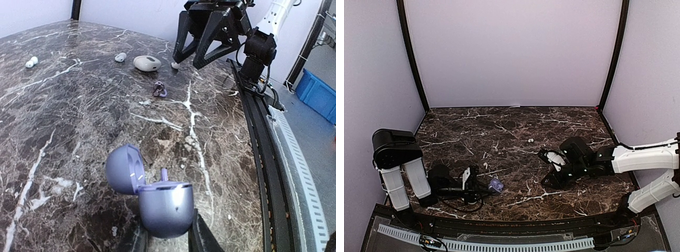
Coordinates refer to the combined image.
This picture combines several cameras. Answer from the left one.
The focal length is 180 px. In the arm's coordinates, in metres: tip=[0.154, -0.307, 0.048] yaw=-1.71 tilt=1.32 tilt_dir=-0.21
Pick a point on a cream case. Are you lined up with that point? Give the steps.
Cream case: pixel (147, 63)
Where the gripper would land, going straight down: (168, 222)
Offset right in the picture ≈ -0.031 m
Offset up in the picture ≈ 0.292 m
Picture right, in the arm's axes = (cos(yaw), sin(yaw)) = (cos(-1.71), sin(-1.71)) = (-0.139, -0.990)
Picture up, in the arm's axes = (-sin(yaw), cos(yaw)) = (0.990, -0.139)
Move = offset right × picture right + offset up × picture up = -0.031 × (-0.139, -0.990) + 0.292 × (0.990, -0.139) = (0.293, -0.010) m
Target = tip + move = (0.154, -0.307) + (0.293, -0.010) = (0.447, -0.317) m
Length of the move = √(0.293² + (-0.010)²) = 0.293 m
Lined up (within 0.02 m)? 0.293 ≥ 0.02, so no
